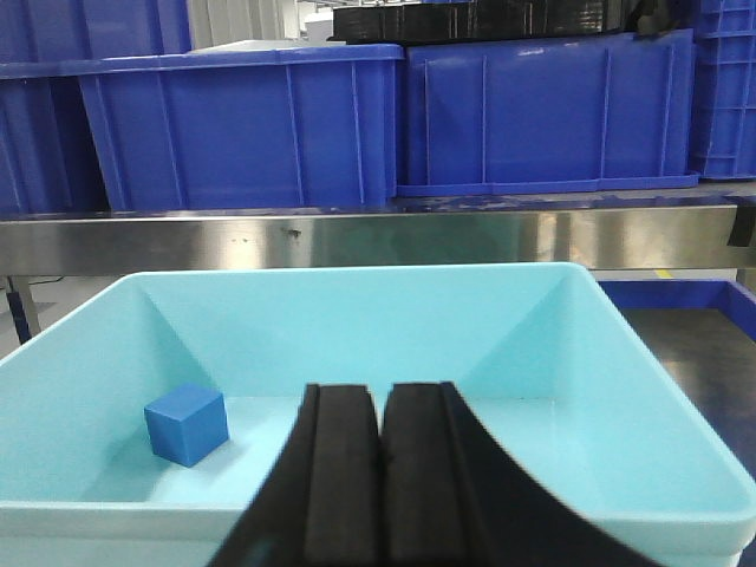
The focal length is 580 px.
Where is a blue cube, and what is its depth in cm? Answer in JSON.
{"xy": [184, 423], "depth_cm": 35.1}
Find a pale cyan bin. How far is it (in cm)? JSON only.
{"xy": [356, 275], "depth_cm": 40.3}
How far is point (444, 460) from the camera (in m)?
0.086
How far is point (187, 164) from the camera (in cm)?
64.3
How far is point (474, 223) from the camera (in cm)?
54.1
